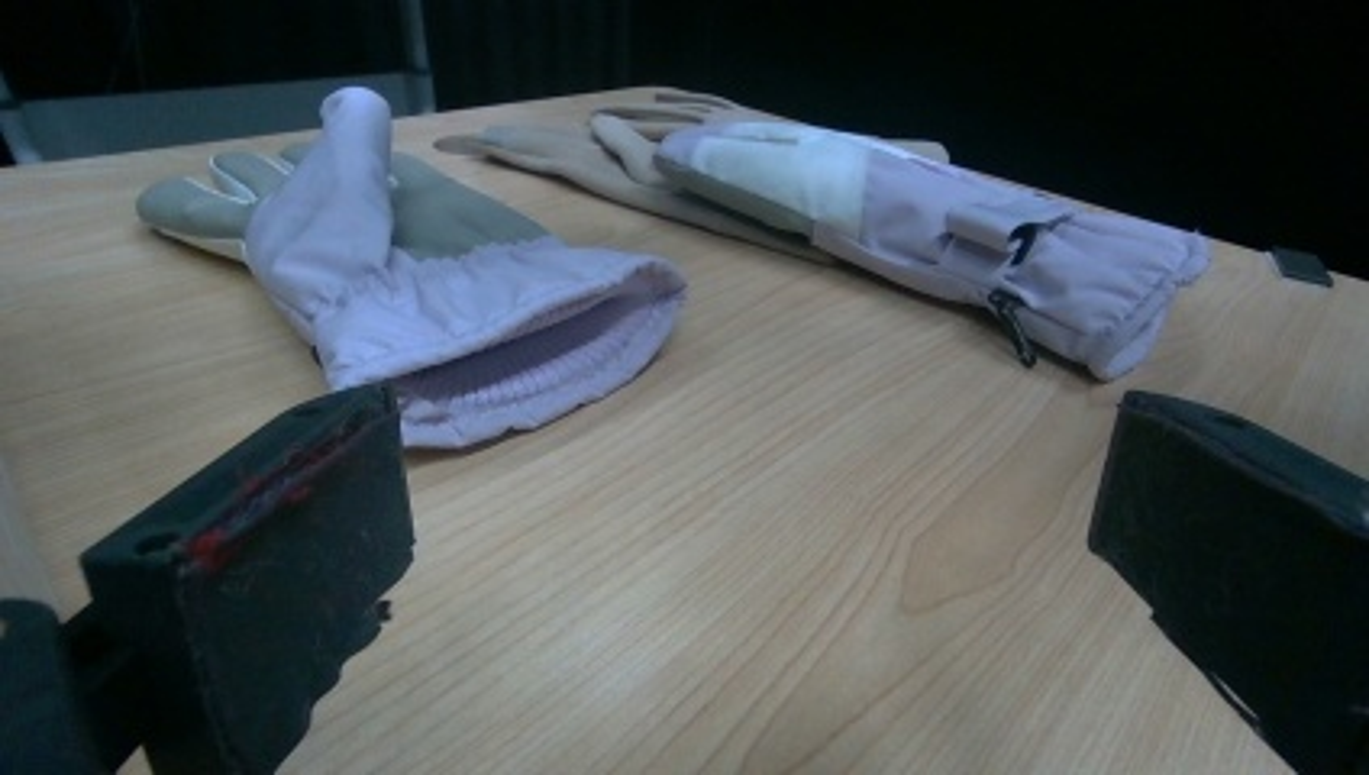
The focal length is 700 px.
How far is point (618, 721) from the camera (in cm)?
13.6
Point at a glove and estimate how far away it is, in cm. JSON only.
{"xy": [1076, 272], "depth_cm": 25.3}
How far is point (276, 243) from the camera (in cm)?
23.5
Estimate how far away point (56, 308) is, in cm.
25.1
